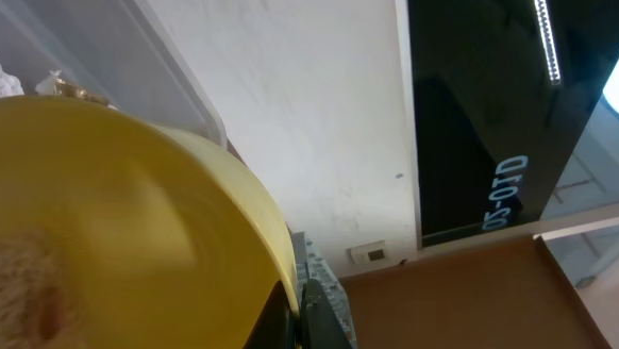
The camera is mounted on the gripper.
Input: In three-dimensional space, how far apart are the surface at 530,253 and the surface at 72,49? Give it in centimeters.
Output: 143 cm.
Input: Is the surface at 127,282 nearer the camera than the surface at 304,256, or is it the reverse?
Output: The surface at 127,282.
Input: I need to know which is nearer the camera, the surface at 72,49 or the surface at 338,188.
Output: The surface at 72,49.
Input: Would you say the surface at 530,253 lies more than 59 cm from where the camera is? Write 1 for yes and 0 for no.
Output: 1
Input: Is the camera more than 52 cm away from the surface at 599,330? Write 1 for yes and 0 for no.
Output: 1
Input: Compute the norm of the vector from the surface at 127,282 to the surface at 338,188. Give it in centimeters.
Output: 76 cm.
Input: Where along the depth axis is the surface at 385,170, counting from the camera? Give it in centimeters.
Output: 86 cm.
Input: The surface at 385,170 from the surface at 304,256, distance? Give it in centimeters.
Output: 33 cm.
